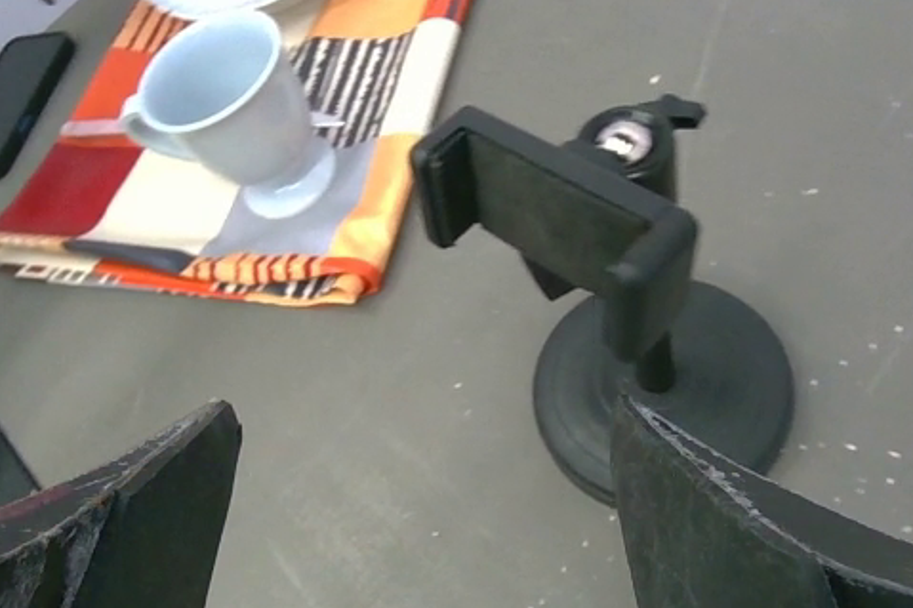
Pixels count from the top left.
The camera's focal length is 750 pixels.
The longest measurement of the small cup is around 11.4 centimeters.
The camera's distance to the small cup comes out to 41.8 centimeters.
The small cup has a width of 7.6 centimeters.
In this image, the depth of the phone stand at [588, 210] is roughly 17.3 centimeters.
